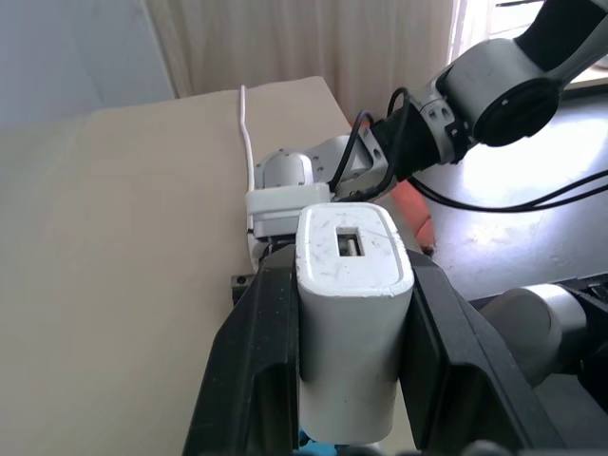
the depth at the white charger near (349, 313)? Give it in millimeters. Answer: 68 millimeters
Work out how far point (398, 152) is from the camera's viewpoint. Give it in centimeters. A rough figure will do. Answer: 30 centimeters
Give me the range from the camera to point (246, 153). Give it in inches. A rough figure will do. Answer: 20 inches
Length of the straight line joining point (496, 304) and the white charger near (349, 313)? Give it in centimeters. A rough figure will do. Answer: 41 centimeters
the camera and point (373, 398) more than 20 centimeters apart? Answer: nope
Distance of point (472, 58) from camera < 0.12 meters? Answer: nope
